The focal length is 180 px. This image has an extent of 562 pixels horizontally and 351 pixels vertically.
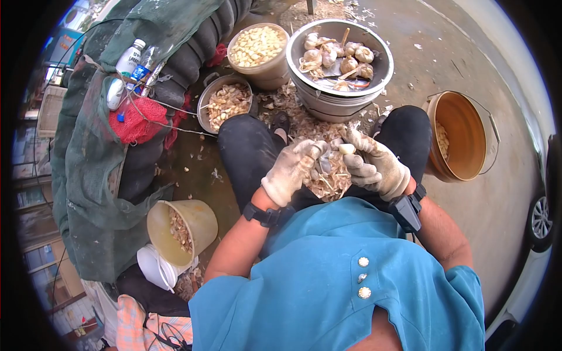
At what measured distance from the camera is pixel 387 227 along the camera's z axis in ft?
1.021

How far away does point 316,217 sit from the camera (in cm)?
32.4

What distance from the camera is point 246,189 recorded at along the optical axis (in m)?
0.384

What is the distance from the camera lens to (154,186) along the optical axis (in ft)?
3.024

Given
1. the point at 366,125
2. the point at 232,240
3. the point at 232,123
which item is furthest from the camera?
the point at 366,125

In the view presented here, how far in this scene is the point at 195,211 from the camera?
744 millimetres

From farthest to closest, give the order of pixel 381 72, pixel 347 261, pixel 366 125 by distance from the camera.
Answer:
1. pixel 366 125
2. pixel 381 72
3. pixel 347 261

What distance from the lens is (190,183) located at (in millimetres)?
909

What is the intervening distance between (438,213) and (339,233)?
192mm

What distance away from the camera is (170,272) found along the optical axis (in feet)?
2.166

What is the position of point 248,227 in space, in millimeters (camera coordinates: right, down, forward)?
(-68, 84, 300)

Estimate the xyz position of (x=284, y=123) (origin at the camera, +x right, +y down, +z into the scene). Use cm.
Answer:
(-1.1, -23.9, 75.3)

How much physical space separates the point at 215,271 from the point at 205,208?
2.005 feet

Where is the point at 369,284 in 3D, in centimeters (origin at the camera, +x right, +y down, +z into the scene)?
(9.6, 12.3, 16.5)

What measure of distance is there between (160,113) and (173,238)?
691mm

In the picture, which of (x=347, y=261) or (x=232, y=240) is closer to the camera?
(x=347, y=261)

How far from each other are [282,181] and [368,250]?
173 millimetres

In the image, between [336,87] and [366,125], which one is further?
[366,125]

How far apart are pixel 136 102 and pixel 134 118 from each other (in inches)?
1.80

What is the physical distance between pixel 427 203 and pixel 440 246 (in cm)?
8.7

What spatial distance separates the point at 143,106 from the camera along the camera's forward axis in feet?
1.084

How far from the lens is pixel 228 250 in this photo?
292 millimetres

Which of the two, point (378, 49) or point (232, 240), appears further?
point (378, 49)
